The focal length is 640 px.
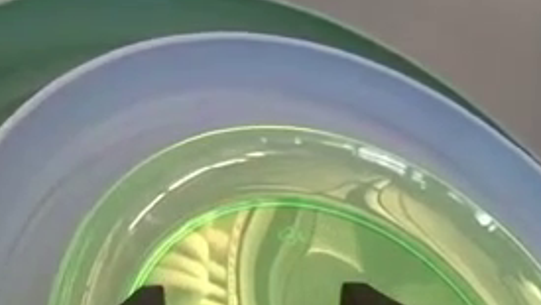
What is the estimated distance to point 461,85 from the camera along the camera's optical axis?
336 mm

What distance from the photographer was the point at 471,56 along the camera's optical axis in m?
0.36

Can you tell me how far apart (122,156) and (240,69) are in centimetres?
4.4

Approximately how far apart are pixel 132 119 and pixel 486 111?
21.3 centimetres

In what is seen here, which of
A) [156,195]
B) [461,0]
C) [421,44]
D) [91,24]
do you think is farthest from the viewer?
[461,0]

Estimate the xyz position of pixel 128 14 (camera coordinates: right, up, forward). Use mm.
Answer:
(-46, 44, 205)

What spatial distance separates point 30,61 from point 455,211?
0.13m

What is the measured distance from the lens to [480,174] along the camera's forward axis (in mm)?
205

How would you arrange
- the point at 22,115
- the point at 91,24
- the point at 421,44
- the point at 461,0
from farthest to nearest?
1. the point at 461,0
2. the point at 421,44
3. the point at 91,24
4. the point at 22,115

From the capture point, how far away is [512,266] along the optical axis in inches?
7.75

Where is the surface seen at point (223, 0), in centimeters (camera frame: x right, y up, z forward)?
(-1.7, 5.1, 22.2)

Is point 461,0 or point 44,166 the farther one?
point 461,0

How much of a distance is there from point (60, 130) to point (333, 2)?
219 mm

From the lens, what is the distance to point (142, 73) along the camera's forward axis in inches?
6.68

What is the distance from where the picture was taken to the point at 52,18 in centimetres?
19.2

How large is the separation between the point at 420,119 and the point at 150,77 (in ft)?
0.28

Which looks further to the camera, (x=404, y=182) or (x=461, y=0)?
(x=461, y=0)

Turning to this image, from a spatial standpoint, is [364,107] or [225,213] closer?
[225,213]

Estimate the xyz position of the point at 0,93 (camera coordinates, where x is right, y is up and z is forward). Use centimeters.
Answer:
(-7.6, 1.7, 17.4)

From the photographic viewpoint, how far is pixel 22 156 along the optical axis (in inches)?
5.55

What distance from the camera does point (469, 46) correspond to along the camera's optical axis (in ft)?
1.19

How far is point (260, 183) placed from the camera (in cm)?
18.4

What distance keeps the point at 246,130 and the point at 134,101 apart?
34 mm
